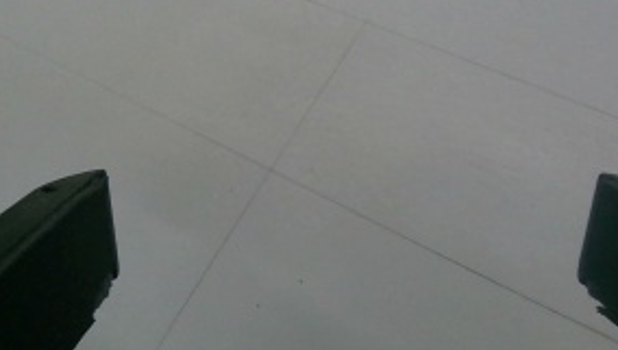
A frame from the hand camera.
Between point 431,277 and point 179,131, which is nearer the lens?
A: point 179,131
B: point 431,277
B
Find the depth of point 431,214.
A: 0.196 meters
B: 0.092 meters
A
Range to point 368,307?
A: 0.182 meters
B: 0.330 meters
A
If you stretched a string from point 146,320 straight to point 431,214, how long would it be?
A: 0.064 meters
B: 0.121 meters
B
